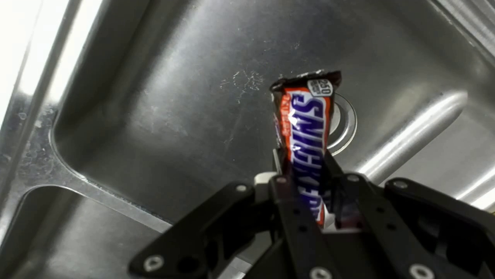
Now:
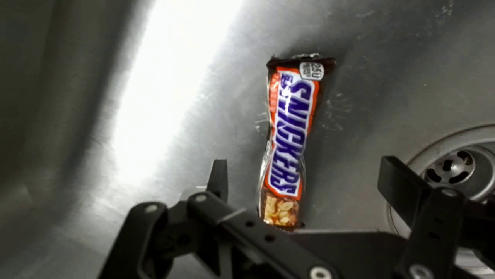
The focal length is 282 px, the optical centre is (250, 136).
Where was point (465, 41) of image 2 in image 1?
[305, 56]
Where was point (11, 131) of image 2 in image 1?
[106, 81]
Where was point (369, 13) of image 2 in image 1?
[269, 41]
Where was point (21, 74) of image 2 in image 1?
[118, 56]
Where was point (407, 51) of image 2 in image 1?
[284, 58]
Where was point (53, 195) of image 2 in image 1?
[112, 117]
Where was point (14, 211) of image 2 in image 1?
[98, 122]
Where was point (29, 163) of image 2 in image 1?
[105, 98]
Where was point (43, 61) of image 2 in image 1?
[125, 50]
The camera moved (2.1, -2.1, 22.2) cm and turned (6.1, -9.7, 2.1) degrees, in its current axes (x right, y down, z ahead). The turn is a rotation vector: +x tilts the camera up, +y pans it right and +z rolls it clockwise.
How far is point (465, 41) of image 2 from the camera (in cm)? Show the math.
In image 1: (305, 56)
Lens distortion: small
With the camera's turn undone = (305, 56) rotated by (-6.1, 9.7, -2.1) degrees = (352, 82)
Shift in x = 352 − 465 = -113 px
Pixels from centre = 352 − 250 = 102 px
Depth = (focal length × move right − pixels from centre × move ahead) / shift = (282 × 2.1 − 102 × 22.2) / (-113) = (592.2 − 2264.4) / (-113) = -1672.2 / (-113) = 14.8 cm
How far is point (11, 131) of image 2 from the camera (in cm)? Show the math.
In image 1: (106, 81)
Lens distortion: small
With the camera's turn undone = (106, 81) rotated by (-6.1, 9.7, -2.1) degrees = (162, 118)
Shift in x = 162 − 11 = 151 px
Pixels from centre = 162 − 250 = -88 px
Depth = (focal length × move right − pixels from centre × move ahead) / shift = (282 × 2.1 − (-88) × 22.2) / 151 = (592.2 − (-1953.6)) / 151 = 2545.8 / 151 = 16.9 cm
